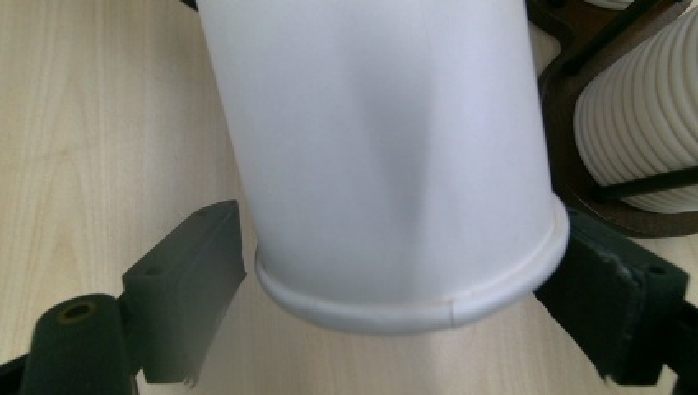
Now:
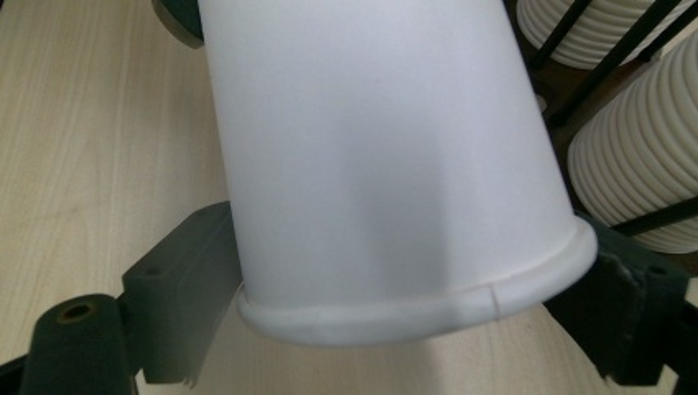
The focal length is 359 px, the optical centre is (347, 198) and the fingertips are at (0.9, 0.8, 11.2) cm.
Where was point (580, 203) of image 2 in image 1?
[580, 160]
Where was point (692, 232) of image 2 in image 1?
[686, 197]
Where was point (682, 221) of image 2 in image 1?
[681, 187]
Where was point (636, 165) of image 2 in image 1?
[644, 127]
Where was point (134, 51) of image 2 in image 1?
out of view
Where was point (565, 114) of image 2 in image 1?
[579, 62]
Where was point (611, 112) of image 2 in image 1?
[629, 66]
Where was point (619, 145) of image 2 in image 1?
[631, 103]
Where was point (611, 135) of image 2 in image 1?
[624, 92]
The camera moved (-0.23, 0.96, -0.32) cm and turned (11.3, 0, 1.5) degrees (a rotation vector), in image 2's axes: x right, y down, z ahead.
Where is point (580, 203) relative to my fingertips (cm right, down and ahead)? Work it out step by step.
In image 1: (580, 160)
Lens distortion: small
Corrected for the turn = (580, 160) rotated by (-11.3, 0, -1.5) degrees = (579, 225)
Shift in y = 225 - 203 = 22 px
Pixels from centre = 225 - 198 = 27 px
Depth = (focal length * move down - pixels from centre * move ahead) / shift = (359 * 0.96 - 27 * (-0.32)) / 22 = (344.64 - (-8.64)) / 22 = 353.28 / 22 = 16.1 cm
Right of the camera: about 10.6 cm
Down from the camera: about 0.2 cm
From the fingertips = (right, down, depth) - fingertips = (10.6, 0.2, 16.1) - (0.9, 0.8, 11.2) = (9.7, -0.6, 4.9) cm
Is that point where the fingertips would close? no
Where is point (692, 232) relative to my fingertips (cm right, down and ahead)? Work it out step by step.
In image 1: (686, 197)
Lens distortion: small
Corrected for the turn = (686, 197) rotated by (-11.3, 0, -1.5) degrees = (692, 260)
Shift in y = 260 - 232 = 28 px
Pixels from centre = 260 - 198 = 62 px
Depth = (focal length * move down - pixels from centre * move ahead) / shift = (359 * 0.96 - 62 * (-0.32)) / 28 = (344.64 - (-19.84)) / 28 = 364.48 / 28 = 13.0 cm
Right of the camera = (x - centre x) * depth / focal length = (692 - 347) * 13.0 / 359 = 12.5 cm
Down from the camera = (y - centre y) * depth / focal length = (232 - 198) * 13.0 / 359 = 1.2 cm
From the fingertips = (right, down, depth) - fingertips = (12.5, 1.2, 13.0) - (0.9, 0.8, 11.2) = (11.6, 0.4, 1.8) cm
Is that point where the fingertips would close? no
